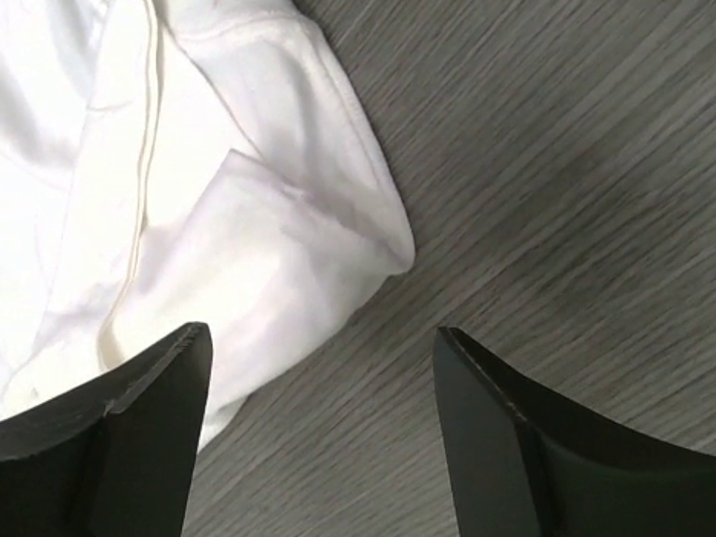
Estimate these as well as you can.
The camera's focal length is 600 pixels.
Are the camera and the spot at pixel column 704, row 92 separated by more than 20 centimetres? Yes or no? no
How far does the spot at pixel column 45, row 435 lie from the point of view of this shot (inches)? 3.1 inches
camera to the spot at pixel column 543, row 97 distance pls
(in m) 0.164 metres
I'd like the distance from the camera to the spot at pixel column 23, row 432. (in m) 0.079 metres
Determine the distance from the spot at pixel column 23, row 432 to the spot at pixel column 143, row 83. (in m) 0.194 metres
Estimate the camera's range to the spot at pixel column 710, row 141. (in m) 0.145 metres
